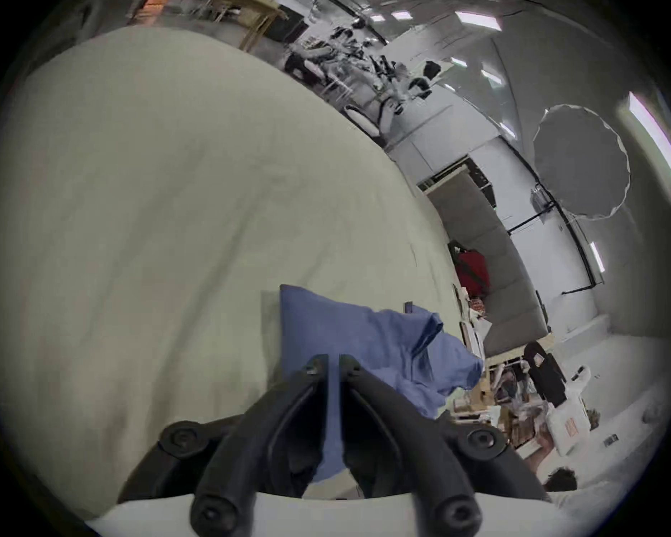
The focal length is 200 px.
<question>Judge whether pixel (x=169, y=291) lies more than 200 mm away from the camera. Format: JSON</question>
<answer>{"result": false}</answer>
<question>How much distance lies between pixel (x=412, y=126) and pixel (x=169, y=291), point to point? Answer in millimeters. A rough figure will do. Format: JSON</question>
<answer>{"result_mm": 3811}</answer>
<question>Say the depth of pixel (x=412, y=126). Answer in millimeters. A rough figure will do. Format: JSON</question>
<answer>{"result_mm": 2715}</answer>
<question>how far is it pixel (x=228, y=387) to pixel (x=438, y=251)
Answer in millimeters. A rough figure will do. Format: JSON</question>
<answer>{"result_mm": 819}</answer>
